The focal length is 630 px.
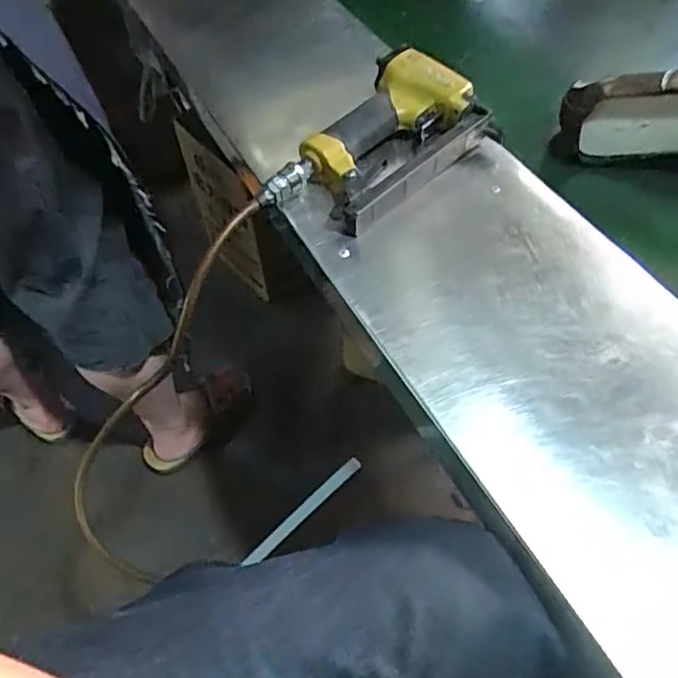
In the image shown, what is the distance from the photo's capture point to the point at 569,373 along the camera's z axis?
1.493ft

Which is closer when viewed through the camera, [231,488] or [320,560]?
[320,560]

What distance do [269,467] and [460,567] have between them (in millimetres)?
867

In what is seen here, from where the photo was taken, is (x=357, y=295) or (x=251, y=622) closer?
(x=251, y=622)

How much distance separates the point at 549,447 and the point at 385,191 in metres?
0.252

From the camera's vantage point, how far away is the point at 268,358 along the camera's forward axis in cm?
124.8

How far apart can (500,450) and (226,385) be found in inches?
34.75

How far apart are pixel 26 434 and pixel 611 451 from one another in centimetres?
108.8

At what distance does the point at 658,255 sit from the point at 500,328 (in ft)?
1.130

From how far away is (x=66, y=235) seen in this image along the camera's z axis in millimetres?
755

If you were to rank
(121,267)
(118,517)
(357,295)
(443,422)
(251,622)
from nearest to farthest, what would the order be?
(251,622)
(443,422)
(357,295)
(121,267)
(118,517)

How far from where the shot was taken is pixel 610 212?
26.97 inches

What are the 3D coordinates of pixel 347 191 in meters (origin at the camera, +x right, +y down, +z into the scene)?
(0.007, -0.128, 0.543)

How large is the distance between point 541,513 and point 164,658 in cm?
24.8

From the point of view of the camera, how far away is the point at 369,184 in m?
0.543

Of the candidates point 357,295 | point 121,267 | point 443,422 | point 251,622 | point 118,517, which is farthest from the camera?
point 118,517

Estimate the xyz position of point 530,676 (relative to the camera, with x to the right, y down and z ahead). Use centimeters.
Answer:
(11.2, 19.8, 36.7)

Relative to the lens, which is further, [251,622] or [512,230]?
[512,230]

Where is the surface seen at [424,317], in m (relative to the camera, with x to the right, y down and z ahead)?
(0.067, -0.017, 0.490)

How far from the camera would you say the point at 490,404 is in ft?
1.442

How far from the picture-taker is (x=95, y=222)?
0.749 m

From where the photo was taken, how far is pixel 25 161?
661 mm

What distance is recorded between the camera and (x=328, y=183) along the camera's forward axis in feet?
1.882
